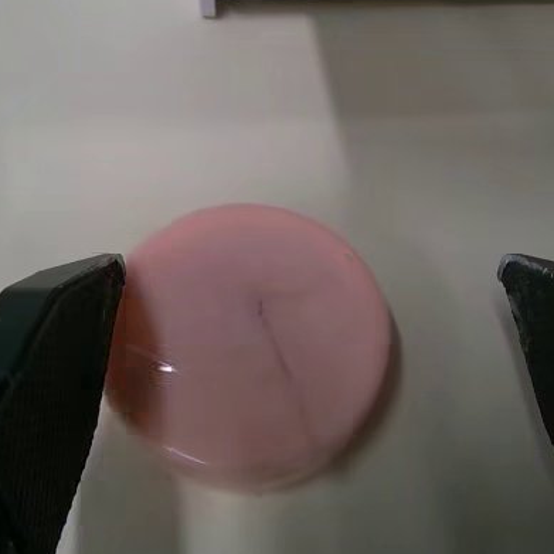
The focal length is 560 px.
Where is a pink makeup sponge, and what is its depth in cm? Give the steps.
Location: (251, 345)
Edge pixels: (227, 487), (274, 209)
Size in pixels = √((274 − 227)² + (487 − 209)²) = 282 px
True size ≈ 5.2 cm
Distance from the camera = focal length × true size / size in pixels = 560 × 5.2 / 282 = 10.3 cm
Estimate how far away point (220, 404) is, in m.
0.093
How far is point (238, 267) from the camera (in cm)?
10.5
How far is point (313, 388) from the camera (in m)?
0.095
